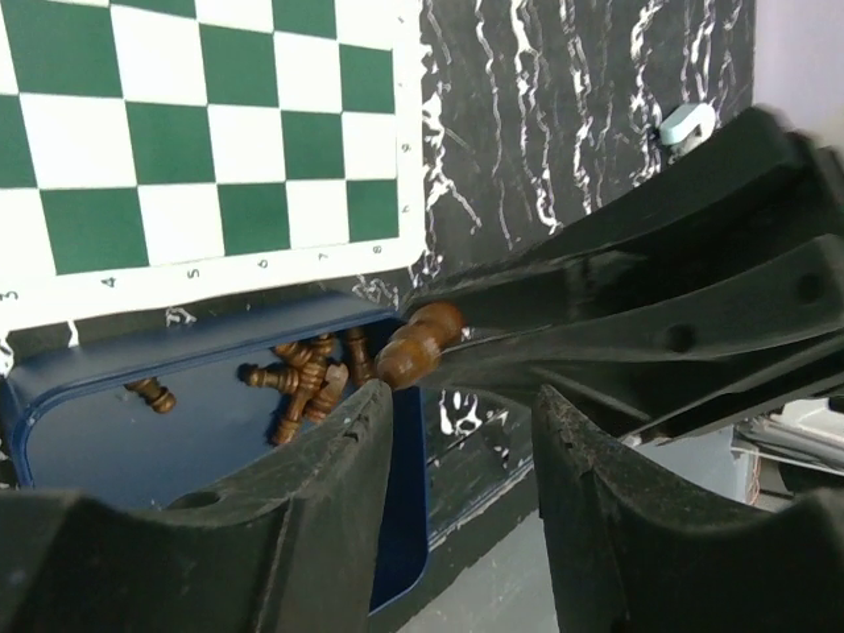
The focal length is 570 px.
**How much more forward travel do the fingers need to be level with the blue tray at (92, 442)? (in meters) Reply in plain English.**
Moving straight along its axis, the tool tip reaches the level of the blue tray at (92, 442) after 0.045 m.

**Which way must you shift to be aligned with the board at (169, 141): left or right? Reply in plain English.**
Compared with the jaws, the board at (169, 141) is off to the left.

**Determine the axial distance between the fingertips and the board at (169, 141). (in meters) Reply in plain English.**
Only counting the approach direction, the board at (169, 141) is forward of the fingertip plane by 0.152 m.

**To get my fingers lined up with the blue tray at (92, 442), which way and how far do I move sideways? (in meters) Reply in plain English.**
The off-center distance of the blue tray at (92, 442) from the gripper centerline is 0.176 m left.

